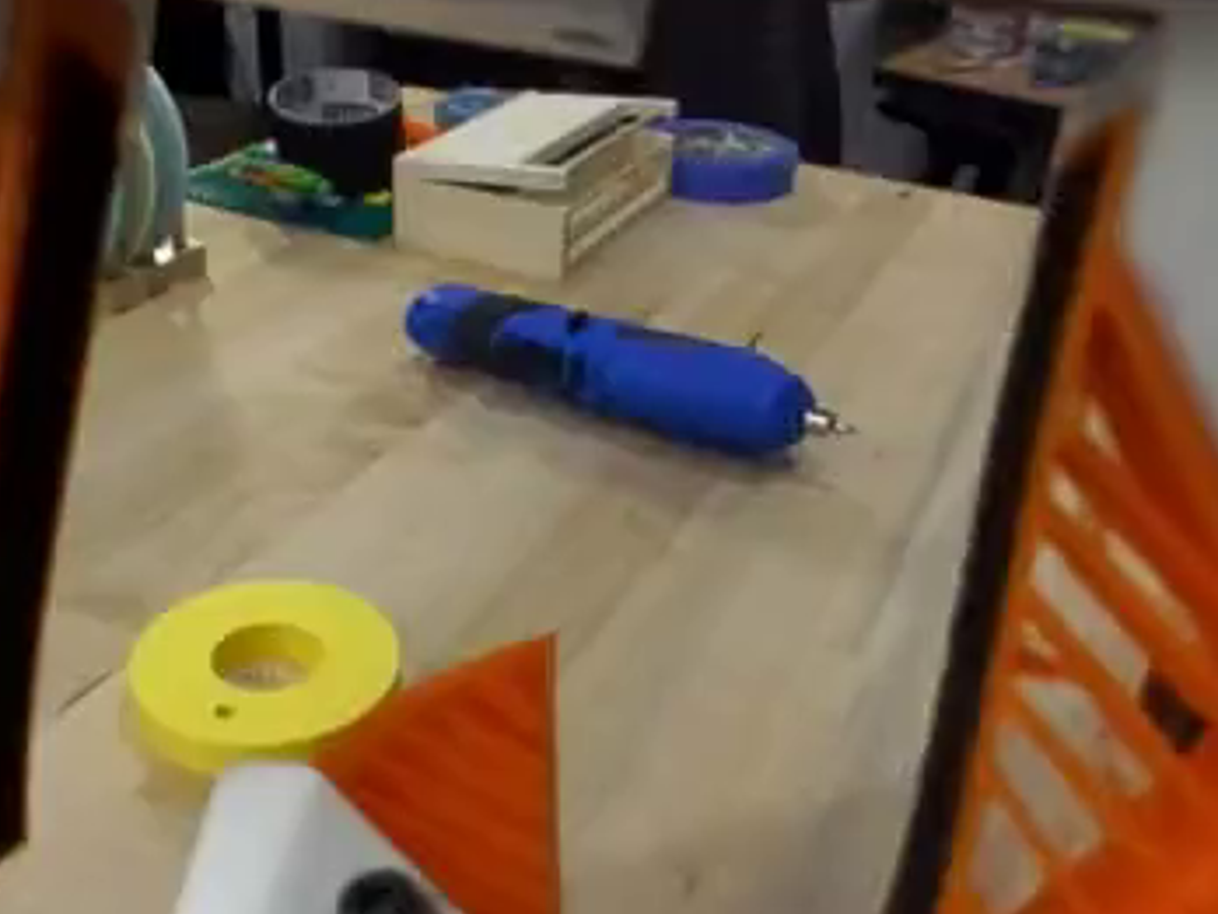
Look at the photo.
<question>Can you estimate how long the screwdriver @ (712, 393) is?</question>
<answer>8.7 inches</answer>
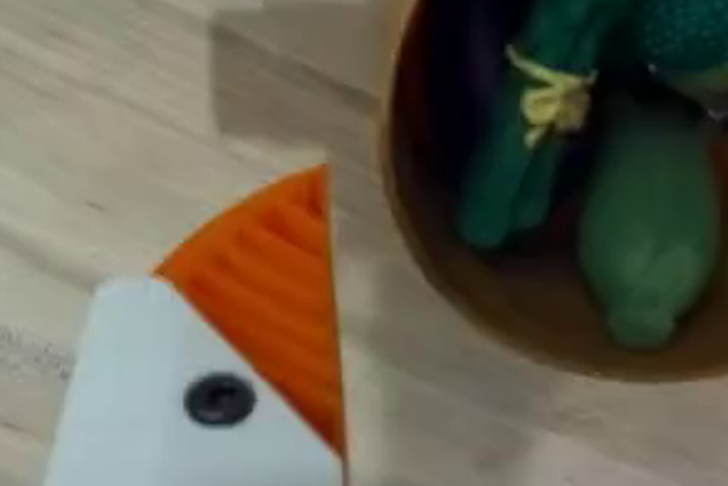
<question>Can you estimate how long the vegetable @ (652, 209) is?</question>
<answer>2.5 inches</answer>
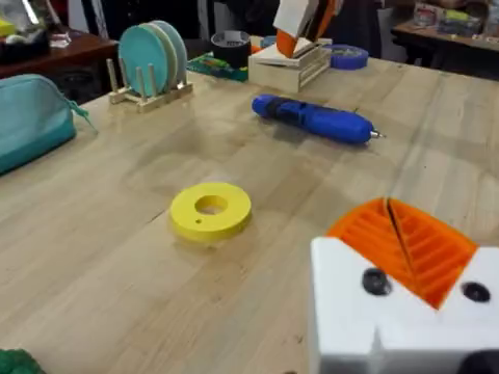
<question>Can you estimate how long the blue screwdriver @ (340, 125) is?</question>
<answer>8.7 inches</answer>
